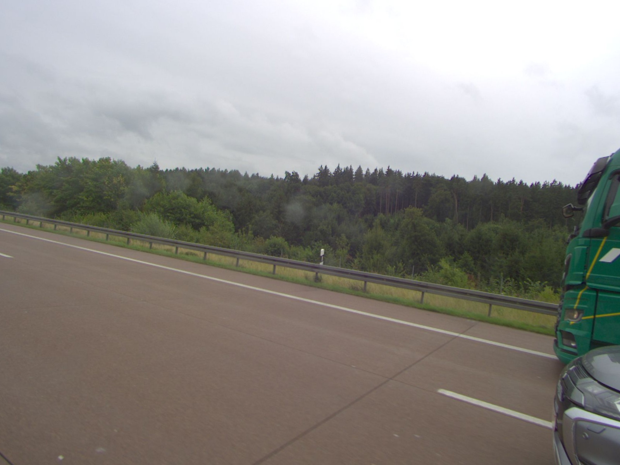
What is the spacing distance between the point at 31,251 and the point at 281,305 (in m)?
9.61

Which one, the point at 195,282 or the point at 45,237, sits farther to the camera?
the point at 45,237

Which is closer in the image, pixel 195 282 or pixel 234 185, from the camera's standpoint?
pixel 195 282

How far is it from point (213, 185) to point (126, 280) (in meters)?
66.9

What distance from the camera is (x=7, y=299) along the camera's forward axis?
20.2 feet

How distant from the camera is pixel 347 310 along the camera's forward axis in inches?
366

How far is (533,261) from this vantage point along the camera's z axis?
57001 mm

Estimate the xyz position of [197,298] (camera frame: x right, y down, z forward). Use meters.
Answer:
(-2.41, 1.36, 8.28)

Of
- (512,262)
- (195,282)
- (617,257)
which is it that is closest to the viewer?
(617,257)

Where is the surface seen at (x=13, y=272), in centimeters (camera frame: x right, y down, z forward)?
(-650, 85, 863)

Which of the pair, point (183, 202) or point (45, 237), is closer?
point (45, 237)

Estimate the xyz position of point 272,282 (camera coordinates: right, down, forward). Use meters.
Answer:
(-1.26, 1.64, 13.02)

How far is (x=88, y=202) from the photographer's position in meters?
72.6

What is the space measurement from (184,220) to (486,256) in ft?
189

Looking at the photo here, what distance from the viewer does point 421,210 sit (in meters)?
71.9

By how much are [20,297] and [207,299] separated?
3.19 m

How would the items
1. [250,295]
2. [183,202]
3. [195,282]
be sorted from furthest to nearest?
[183,202], [195,282], [250,295]

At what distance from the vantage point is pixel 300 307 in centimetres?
881

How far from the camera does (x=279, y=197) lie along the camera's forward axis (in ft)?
212

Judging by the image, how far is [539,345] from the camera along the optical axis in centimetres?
790

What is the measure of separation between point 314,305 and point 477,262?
75370 millimetres

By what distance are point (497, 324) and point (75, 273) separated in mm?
10923

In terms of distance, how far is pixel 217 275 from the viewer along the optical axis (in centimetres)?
1300
